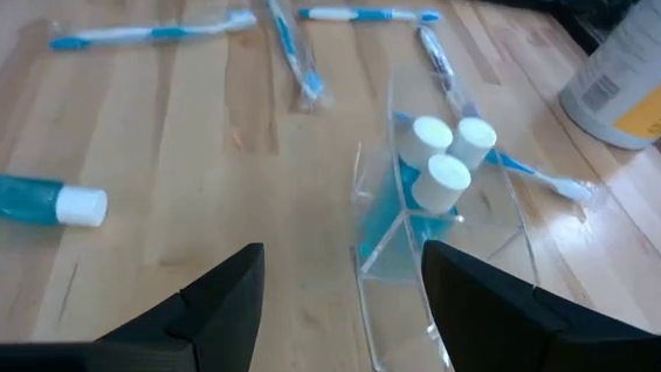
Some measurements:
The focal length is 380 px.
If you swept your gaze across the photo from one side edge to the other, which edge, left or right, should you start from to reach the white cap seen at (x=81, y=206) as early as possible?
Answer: left
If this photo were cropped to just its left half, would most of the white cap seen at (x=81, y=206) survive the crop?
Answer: yes
